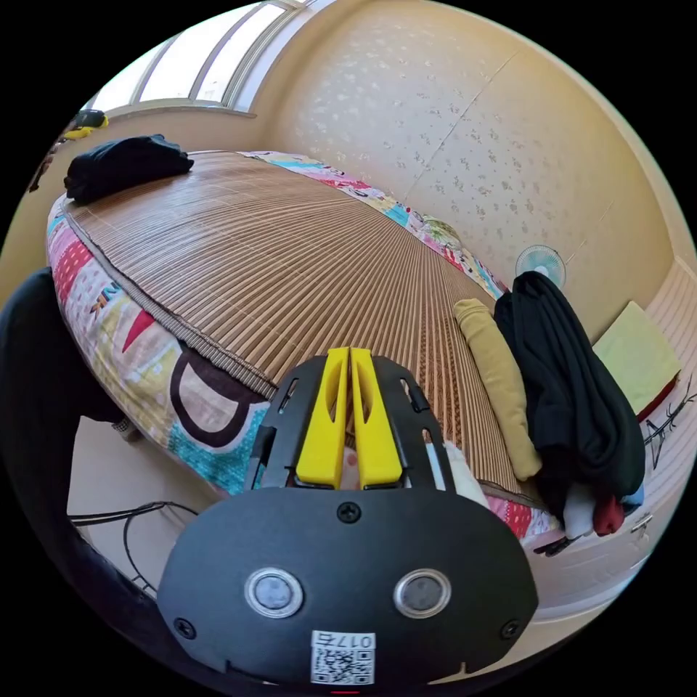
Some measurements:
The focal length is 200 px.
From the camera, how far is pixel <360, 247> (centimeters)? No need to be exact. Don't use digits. Forty centimetres.
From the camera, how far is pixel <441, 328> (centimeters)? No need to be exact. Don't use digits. Thirty-five centimetres.
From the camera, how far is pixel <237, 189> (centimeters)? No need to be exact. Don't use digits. Thirty-five centimetres.
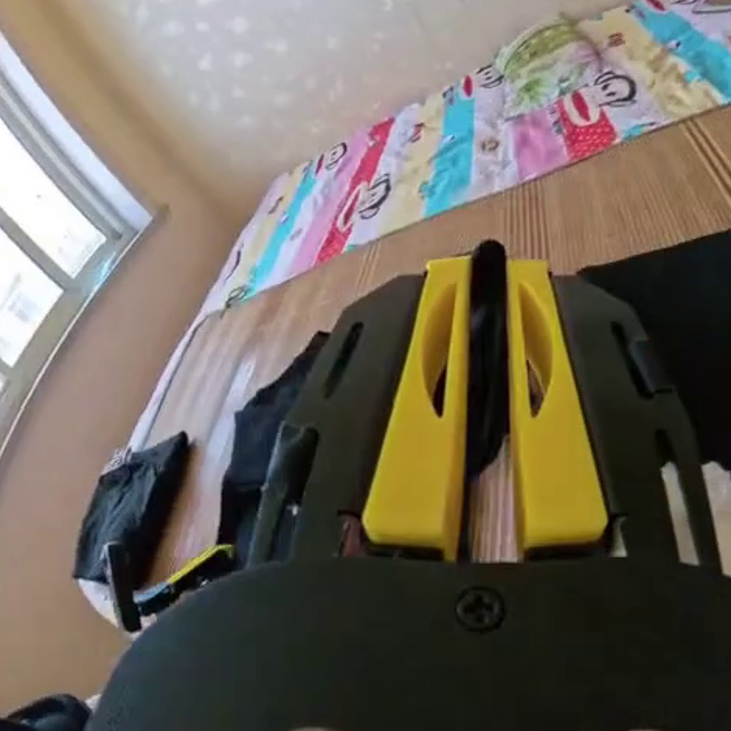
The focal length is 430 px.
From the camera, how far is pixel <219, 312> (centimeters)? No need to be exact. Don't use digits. One hundred forty-two centimetres.
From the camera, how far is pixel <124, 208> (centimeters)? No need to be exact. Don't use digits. One hundred ninety-two centimetres.
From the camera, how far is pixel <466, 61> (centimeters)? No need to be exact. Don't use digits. One hundred twenty-six centimetres.
